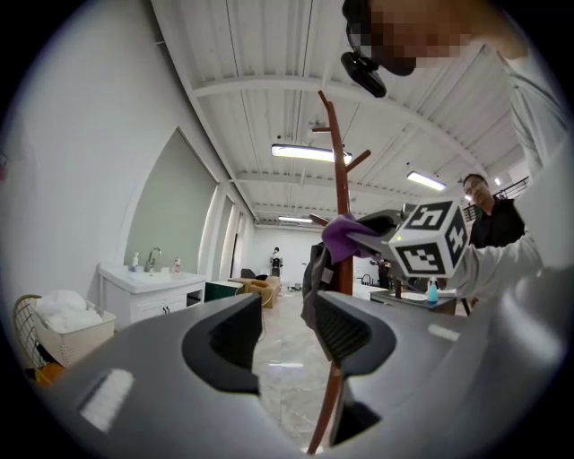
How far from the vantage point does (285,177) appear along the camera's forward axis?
112.15 inches

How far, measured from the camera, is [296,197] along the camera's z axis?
12.552 ft

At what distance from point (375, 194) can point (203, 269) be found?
4.046m

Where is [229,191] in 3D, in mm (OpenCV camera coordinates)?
(-1495, -897, 3020)

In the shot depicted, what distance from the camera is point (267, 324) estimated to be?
1.916 meters

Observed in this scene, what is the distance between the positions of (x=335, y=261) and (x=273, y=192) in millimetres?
3544

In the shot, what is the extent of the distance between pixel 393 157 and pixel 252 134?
8.048 ft

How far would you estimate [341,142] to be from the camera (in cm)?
37.4

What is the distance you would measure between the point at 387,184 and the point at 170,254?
4.299 metres

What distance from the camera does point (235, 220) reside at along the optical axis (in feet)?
11.789

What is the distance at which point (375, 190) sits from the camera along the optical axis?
291.1cm

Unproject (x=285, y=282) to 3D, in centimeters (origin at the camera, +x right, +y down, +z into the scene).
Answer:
(-20.9, 198.5, 472.7)

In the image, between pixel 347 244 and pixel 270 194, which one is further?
pixel 270 194

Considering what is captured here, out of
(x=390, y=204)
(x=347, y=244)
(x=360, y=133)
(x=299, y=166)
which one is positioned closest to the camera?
(x=347, y=244)

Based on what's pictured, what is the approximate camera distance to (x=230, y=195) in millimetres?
3167

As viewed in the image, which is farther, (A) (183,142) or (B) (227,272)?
(B) (227,272)

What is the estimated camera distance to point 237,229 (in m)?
3.922

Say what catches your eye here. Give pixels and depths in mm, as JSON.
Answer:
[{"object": "pole", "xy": [339, 188], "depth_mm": 328}, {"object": "cloth", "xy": [343, 236], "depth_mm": 272}]
